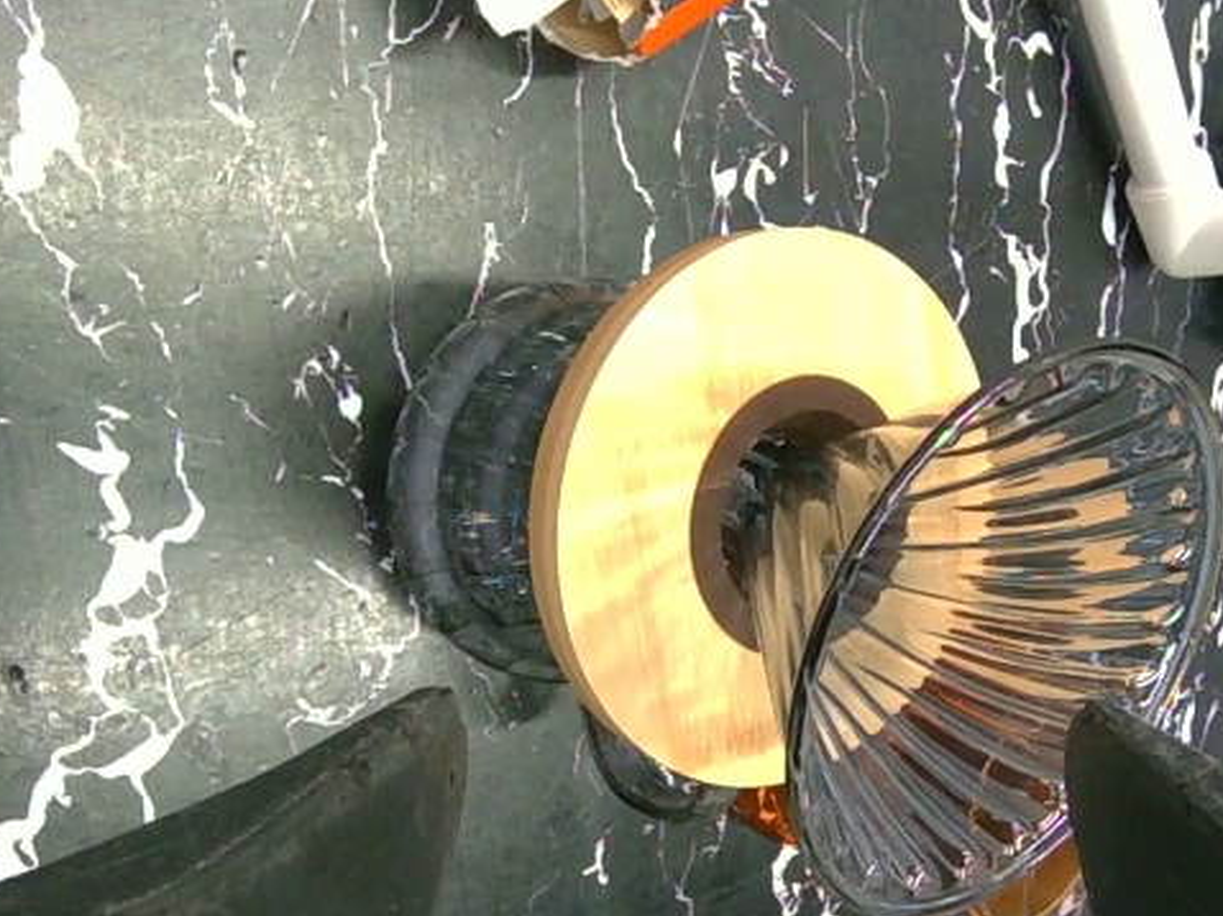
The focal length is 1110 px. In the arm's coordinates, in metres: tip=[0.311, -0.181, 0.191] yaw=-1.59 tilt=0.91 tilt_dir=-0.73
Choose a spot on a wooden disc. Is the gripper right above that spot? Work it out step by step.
Wooden disc: pixel (779, 333)
Where the gripper would land: (324, 524)
Error right in the picture ≈ 0.058 m
Error up in the picture ≈ 0.048 m
Picture right, in the arm's axes = (cos(yaw), sin(yaw)) = (cos(-1.59), sin(-1.59)) = (-0.019, -1.000)
Picture up, in the arm's axes = (-sin(yaw), cos(yaw)) = (1.000, -0.019)
Move = error right · picture right + error up · picture up = 0.058 · (-0.019, -1.000) + 0.048 · (1.000, -0.019) = (0.047, -0.059) m
New position = tip + move = (0.311, -0.181) + (0.047, -0.059) = (0.358, -0.240) m
Length of the move = √(0.047² + (-0.059)²) = 0.075 m
Lined up (within 0.02 m)? 0.075 ≥ 0.02, so no
